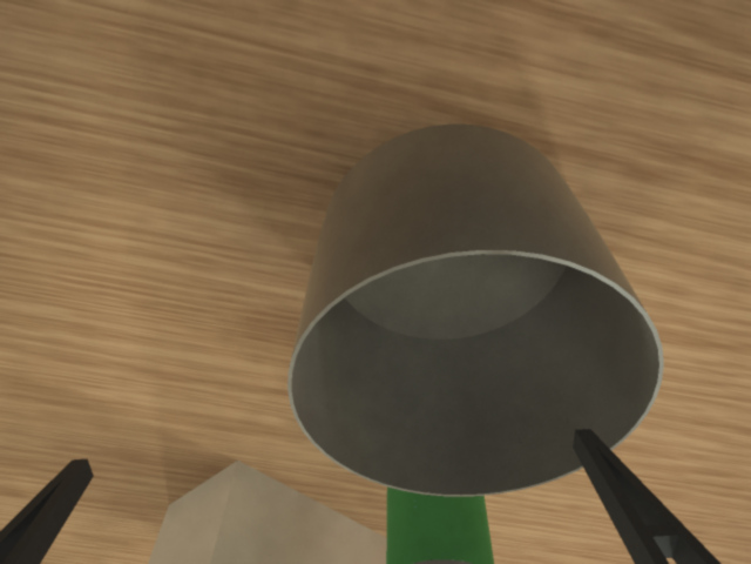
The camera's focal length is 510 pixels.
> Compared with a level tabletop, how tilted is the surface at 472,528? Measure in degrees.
About 90 degrees
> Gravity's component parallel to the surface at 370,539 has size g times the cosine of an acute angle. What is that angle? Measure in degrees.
About 0 degrees
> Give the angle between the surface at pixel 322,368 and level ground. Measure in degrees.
About 90 degrees
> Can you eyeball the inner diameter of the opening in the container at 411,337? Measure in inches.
About 4 inches
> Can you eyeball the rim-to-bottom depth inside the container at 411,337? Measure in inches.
About 3 inches
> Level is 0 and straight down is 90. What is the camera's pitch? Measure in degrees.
About 52 degrees
